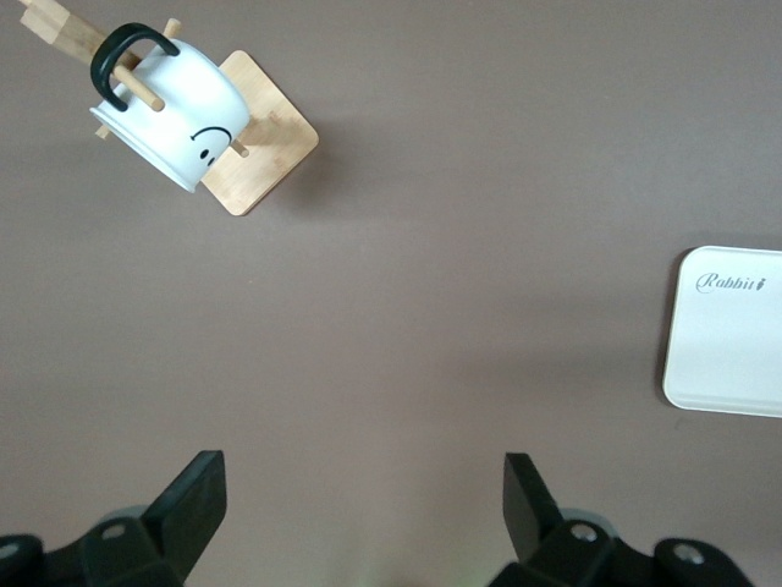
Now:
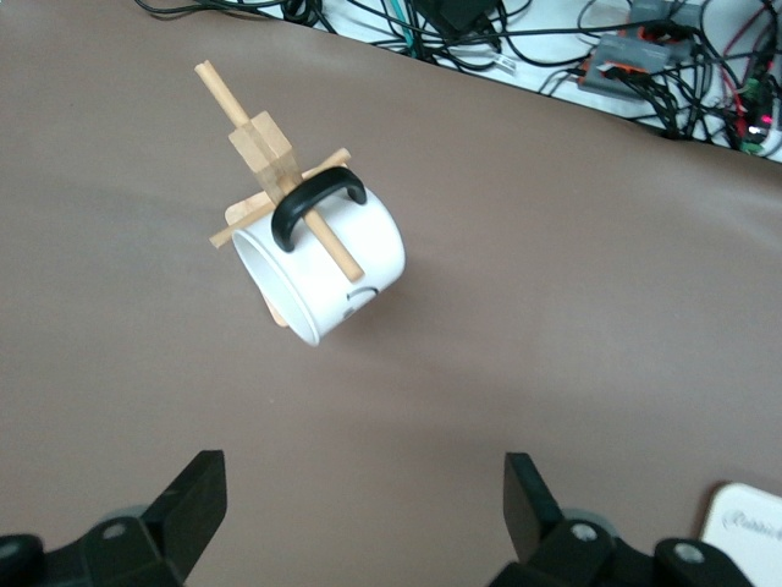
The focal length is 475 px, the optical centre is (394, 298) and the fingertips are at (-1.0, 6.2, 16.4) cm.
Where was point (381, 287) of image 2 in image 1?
[231, 127]
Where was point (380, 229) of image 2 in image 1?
[200, 72]
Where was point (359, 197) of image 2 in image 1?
[168, 49]
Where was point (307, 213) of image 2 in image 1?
[113, 69]
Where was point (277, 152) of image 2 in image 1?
[61, 21]
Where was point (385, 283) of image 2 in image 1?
[236, 123]
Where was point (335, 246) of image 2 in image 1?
[140, 88]
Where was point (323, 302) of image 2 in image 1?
[172, 149]
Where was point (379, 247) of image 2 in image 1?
[205, 89]
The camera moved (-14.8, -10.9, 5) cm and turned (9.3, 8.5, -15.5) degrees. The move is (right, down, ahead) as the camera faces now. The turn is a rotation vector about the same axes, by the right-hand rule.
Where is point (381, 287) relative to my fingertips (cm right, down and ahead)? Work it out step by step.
Match in image 1: (231, 127)
Lens distortion: small
Corrected for the turn = (231, 127) rotated by (-9.3, -8.5, 15.5) degrees = (202, 156)
Disparity in x = 202 - 381 = -179 px
Pixels from centre = 202 - 394 = -192 px
Depth = (focal length * move right - pixels from centre * move ahead) / disparity = (475 * (-14.8) - (-192) * 5) / (-179) = (-7030 - (-960)) / (-179) = -6070 / (-179) = 33.9 cm
Right of the camera = (x - centre x) * depth / focal length = (381 - 394) * 33.9 / 475 = -0.9 cm
Down from the camera = (y - centre y) * depth / focal length = (287 - 298) * 33.9 / 475 = -0.8 cm
From the fingertips = (right, down, depth) - fingertips = (-0.9, -0.8, 33.9) - (-1.0, 6.2, 16.4) = (0.1, -7.0, 17.5) cm
If I closed now, would that point be between the fingertips? no
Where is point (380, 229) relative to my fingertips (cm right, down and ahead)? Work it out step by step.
Match in image 1: (200, 72)
Lens distortion: small
Corrected for the turn = (200, 72) rotated by (-9.3, -8.5, 15.5) degrees = (189, 98)
Disparity in x = 189 - 380 = -191 px
Pixels from centre = 189 - 394 = -205 px
Depth = (focal length * move right - pixels from centre * move ahead) / disparity = (475 * (-14.8) - (-205) * 5) / (-191) = (-7030 - (-1025)) / (-191) = -6005 / (-191) = 31.4 cm
Right of the camera = (x - centre x) * depth / focal length = (380 - 394) * 31.4 / 475 = -0.9 cm
Down from the camera = (y - centre y) * depth / focal length = (229 - 298) * 31.4 / 475 = -4.6 cm
From the fingertips = (right, down, depth) - fingertips = (-0.9, -4.6, 31.4) - (-1.0, 6.2, 16.4) = (0.1, -10.8, 15.0) cm
If I closed now, would that point be between the fingertips? no
